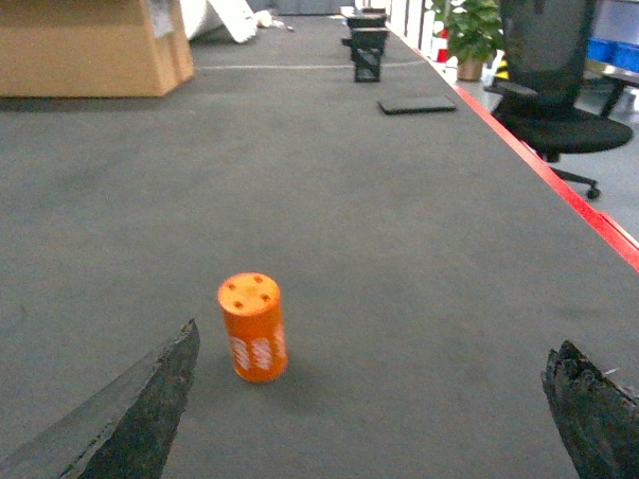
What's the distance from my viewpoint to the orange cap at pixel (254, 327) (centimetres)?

Its depth is about 31.0cm.

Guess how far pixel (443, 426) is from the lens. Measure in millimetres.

I'd estimate 311mm.

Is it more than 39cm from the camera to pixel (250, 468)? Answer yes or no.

no

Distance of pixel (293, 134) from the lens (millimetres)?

Roughly 856mm from the viewpoint.

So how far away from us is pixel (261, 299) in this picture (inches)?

The camera is 12.4in from pixel (261, 299).

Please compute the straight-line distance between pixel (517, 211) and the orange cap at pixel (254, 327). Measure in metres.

It comes to 0.429m.

